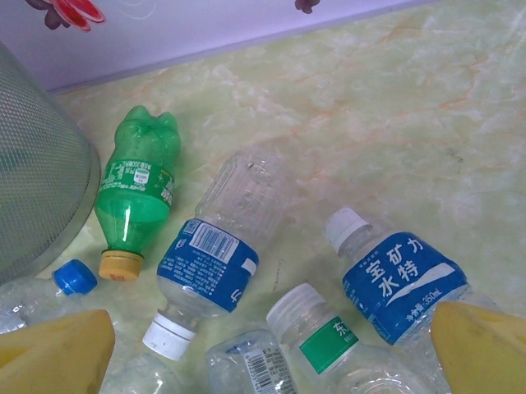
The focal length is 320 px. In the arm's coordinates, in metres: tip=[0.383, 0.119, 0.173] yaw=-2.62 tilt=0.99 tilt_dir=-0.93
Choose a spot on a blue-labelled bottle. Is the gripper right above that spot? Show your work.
Blue-labelled bottle: at (205, 271)
Spot straight below the gripper: (306, 357)
Offset right in the image ≈ -0.059 m
Offset up in the image ≈ 0.051 m
Image right, in the arm's axes = (cos(yaw), sin(yaw)) = (cos(-2.62), sin(-2.62)) = (-0.867, -0.498)
Image up, in the arm's axes = (-sin(yaw), cos(yaw)) = (0.498, -0.867)
Move = offset right * image right + offset up * image up = -0.059 * (-0.867, -0.498) + 0.051 * (0.498, -0.867) = (0.077, -0.015) m
Goal = tip + move = (0.383, 0.119) + (0.077, -0.015) = (0.460, 0.104) m
Length of the move = sqrt(0.077^2 + (-0.015)^2) = 0.078 m
Lined up (within 0.02 m)? 0.078 >= 0.02, so no
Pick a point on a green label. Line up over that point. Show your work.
Green label: at (334, 338)
Spot straight below the gripper: (306, 357)
Offset right in the image ≈ 0.018 m
Offset up in the image ≈ 0.009 m
Image right, in the arm's axes = (cos(yaw), sin(yaw)) = (cos(-2.62), sin(-2.62)) = (-0.867, -0.498)
Image up, in the arm's axes = (-sin(yaw), cos(yaw)) = (0.498, -0.867)
Move = offset right * image right + offset up * image up = 0.018 * (-0.867, -0.498) + 0.009 * (0.498, -0.867) = (-0.011, -0.017) m
Goal = tip + move = (0.383, 0.119) + (-0.011, -0.017) = (0.372, 0.102) m
Length of the move = sqrt((-0.011)^2 + (-0.017)^2) = 0.02025 m
Lined up already (within 0.02 m)? 0.02025 >= 0.02, so no
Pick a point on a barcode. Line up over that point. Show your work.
Barcode: at (210, 240)
Spot straight below the gripper: (306, 357)
Offset right in the image ≈ -0.056 m
Offset up in the image ≈ 0.071 m
Image right, in the arm's axes = (cos(yaw), sin(yaw)) = (cos(-2.62), sin(-2.62)) = (-0.867, -0.498)
Image up, in the arm's axes = (-sin(yaw), cos(yaw)) = (0.498, -0.867)
Move = offset right * image right + offset up * image up = -0.056 * (-0.867, -0.498) + 0.071 * (0.498, -0.867) = (0.084, -0.034) m
Goal = tip + move = (0.383, 0.119) + (0.084, -0.034) = (0.467, 0.085) m
Length of the move = sqrt(0.084^2 + (-0.034)^2) = 0.091 m
Lined up already (within 0.02 m)? 0.091 >= 0.02, so no
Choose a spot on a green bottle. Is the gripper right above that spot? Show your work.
Green bottle: at (134, 199)
Spot straight below the gripper: (306, 357)
Offset right in the image ≈ -0.128 m
Offset up in the image ≈ 0.117 m
Image right, in the arm's axes = (cos(yaw), sin(yaw)) = (cos(-2.62), sin(-2.62)) = (-0.867, -0.498)
Image up, in the arm's axes = (-sin(yaw), cos(yaw)) = (0.498, -0.867)
Move = offset right * image right + offset up * image up = -0.128 * (-0.867, -0.498) + 0.117 * (0.498, -0.867) = (0.169, -0.038) m
Goal = tip + move = (0.383, 0.119) + (0.169, -0.038) = (0.552, 0.081) m
Length of the move = sqrt(0.169^2 + (-0.038)^2) = 0.173 m
Lined up (within 0.02 m)? 0.173 >= 0.02, so no
